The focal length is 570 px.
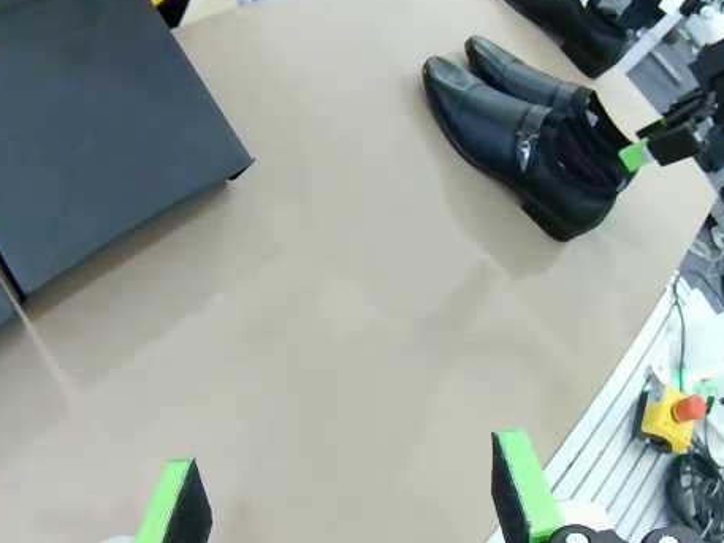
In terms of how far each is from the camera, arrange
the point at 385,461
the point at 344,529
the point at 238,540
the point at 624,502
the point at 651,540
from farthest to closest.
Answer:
the point at 624,502 > the point at 385,461 > the point at 344,529 > the point at 238,540 > the point at 651,540

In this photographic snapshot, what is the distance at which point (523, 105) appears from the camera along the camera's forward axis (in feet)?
2.033

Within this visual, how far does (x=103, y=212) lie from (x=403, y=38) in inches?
18.31

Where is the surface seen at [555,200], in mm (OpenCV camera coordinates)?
(213, -80, 610)

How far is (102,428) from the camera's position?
39.3cm

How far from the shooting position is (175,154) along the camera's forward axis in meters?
0.433

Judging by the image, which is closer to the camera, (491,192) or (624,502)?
(491,192)

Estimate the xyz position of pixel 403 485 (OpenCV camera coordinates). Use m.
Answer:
(0.036, 0.181, 0.464)

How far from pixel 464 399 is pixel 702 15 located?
417 mm

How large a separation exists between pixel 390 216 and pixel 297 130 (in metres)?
0.130

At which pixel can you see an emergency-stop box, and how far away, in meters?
[670, 412], 0.725 meters

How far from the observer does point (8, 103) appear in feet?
1.200

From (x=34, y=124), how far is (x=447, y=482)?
0.452 metres

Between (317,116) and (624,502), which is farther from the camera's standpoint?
(624,502)

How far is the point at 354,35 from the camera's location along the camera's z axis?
2.188ft

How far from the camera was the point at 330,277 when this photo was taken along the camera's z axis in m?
0.519

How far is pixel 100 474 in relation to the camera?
378 millimetres

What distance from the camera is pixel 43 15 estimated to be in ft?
1.278
